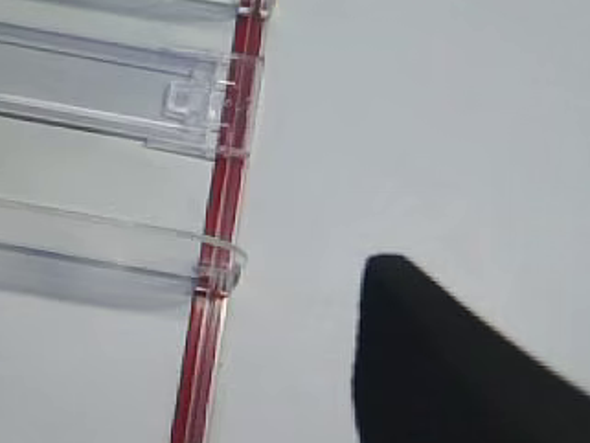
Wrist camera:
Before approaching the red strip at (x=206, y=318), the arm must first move 0.4 inches to the right and 4.1 inches down.
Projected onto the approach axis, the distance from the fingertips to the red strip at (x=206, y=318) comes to 5.7 inches.
